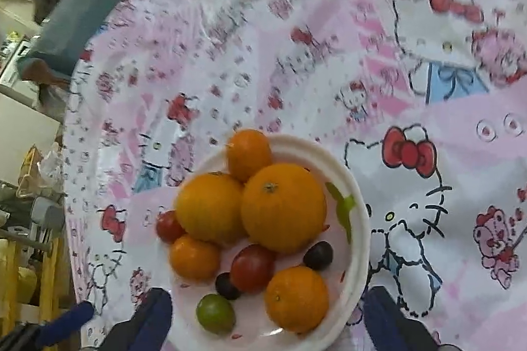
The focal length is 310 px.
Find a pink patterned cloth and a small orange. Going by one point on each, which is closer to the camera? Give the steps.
Pink patterned cloth: at (507, 229), depth ≈ 14.9 cm
Small orange: at (296, 299), depth ≈ 18.8 cm
Depths: 14.9 < 18.8
Answer: pink patterned cloth
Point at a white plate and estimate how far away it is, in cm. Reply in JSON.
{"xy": [351, 279], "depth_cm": 18.7}
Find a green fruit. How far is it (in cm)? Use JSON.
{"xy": [216, 314], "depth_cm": 23.0}
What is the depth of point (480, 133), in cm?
16.7
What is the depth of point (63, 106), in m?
0.701
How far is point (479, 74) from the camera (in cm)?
17.4
